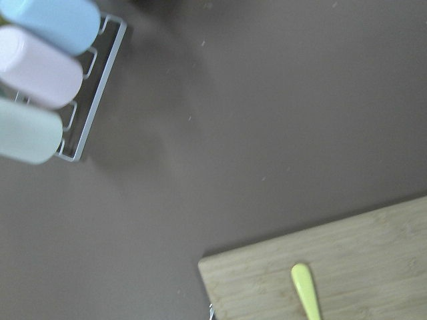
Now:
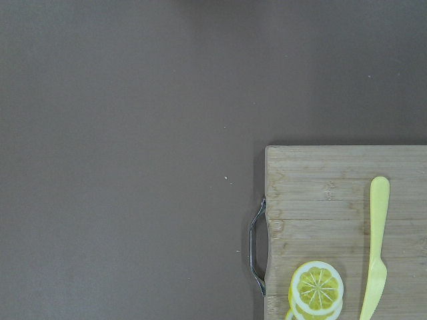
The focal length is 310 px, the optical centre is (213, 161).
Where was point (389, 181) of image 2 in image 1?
[307, 266]
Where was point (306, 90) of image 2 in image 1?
[217, 205]
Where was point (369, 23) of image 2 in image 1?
[249, 134]
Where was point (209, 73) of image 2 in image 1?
[142, 214]
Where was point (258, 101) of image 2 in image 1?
[184, 225]
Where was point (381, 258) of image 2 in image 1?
out of view
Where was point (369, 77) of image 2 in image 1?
[265, 177]
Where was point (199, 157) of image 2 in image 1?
[155, 280]
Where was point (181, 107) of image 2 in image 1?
[131, 246]
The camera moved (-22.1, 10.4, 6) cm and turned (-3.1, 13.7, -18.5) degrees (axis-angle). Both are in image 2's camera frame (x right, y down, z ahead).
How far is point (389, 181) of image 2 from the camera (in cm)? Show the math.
In image 1: (307, 266)
Lens distortion: small
Corrected for the turn = (307, 266) rotated by (3.1, -13.7, 18.5) degrees = (197, 257)
Disparity in x = 197 - 389 = -192 px
Pixels from centre = 197 - 213 = -16 px
Depth = (focal length * move right - pixels from centre * move ahead) / disparity = (310 * (-22.1) - (-16) * 6) / (-192) = (-6851 - (-96)) / (-192) = -6755 / (-192) = 35.2 cm
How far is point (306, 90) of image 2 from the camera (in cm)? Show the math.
In image 1: (217, 205)
Lens distortion: small
Corrected for the turn = (217, 205) rotated by (3.1, -13.7, 18.5) degrees = (131, 176)
Disparity in x = 131 - 306 = -175 px
Pixels from centre = 131 - 213 = -82 px
Depth = (focal length * move right - pixels from centre * move ahead) / disparity = (310 * (-22.1) - (-82) * 6) / (-175) = (-6851 - (-492)) / (-175) = -6359 / (-175) = 36.3 cm
